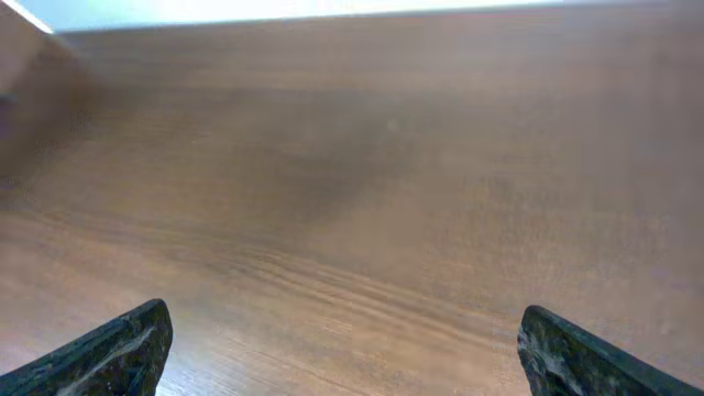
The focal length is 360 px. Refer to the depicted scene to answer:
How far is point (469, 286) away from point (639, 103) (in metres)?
0.255

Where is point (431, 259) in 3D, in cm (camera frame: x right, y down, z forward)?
(8.3, 6.3, 36.1)

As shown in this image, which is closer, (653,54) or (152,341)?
(152,341)

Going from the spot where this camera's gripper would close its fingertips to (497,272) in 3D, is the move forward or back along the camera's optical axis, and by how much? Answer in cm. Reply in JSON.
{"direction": "forward", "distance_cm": 24.2}

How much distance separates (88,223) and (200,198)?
20.6 cm

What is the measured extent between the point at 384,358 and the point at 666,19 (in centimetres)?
46.6

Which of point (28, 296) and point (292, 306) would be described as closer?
point (292, 306)

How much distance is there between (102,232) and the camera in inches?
20.71

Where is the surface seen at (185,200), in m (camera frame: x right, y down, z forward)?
(-0.230, 0.006, 0.499)

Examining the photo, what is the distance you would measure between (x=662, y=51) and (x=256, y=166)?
0.481 metres

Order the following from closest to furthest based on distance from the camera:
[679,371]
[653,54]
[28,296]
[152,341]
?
[152,341]
[679,371]
[653,54]
[28,296]

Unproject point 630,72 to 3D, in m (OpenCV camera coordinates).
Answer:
(0.298, -0.131, 0.374)

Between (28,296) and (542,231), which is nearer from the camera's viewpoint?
(542,231)

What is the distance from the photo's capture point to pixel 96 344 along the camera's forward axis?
68 mm

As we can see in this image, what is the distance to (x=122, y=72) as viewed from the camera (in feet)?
2.253

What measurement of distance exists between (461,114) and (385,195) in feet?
0.428

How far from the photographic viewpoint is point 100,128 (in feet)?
2.080

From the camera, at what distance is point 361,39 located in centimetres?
51.7

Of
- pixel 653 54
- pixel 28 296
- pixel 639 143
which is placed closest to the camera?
pixel 639 143

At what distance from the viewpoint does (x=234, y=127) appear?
1.729 ft

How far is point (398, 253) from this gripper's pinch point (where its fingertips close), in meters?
0.286

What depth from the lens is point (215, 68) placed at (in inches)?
23.53

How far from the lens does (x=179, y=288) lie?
1.454 ft

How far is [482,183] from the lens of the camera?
376 millimetres

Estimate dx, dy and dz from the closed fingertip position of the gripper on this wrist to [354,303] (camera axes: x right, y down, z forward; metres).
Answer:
(0.006, 0.075, 0.273)

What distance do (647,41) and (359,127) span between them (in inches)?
12.88

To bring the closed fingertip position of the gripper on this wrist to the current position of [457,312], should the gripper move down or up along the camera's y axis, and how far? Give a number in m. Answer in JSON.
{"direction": "down", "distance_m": 0.075}
